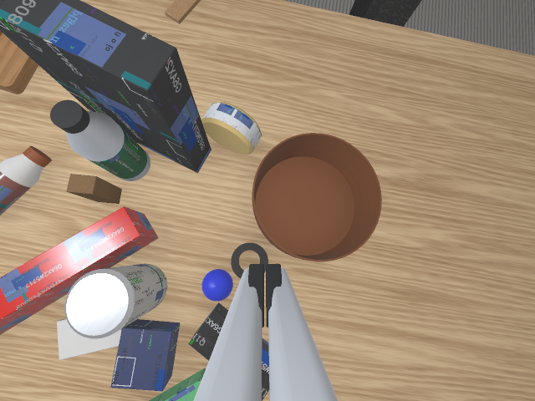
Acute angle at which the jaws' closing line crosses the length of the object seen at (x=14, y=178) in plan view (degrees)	50
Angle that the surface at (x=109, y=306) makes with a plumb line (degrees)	90
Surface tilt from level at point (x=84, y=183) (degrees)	0
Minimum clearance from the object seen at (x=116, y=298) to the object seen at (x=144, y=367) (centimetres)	1
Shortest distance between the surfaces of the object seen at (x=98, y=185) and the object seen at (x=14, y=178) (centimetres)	7
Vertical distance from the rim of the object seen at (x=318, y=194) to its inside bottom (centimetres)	7
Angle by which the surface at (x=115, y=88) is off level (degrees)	90
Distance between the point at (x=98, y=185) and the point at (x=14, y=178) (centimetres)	12
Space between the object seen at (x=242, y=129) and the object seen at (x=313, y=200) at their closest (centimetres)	3
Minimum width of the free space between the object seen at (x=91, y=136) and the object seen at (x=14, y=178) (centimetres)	8
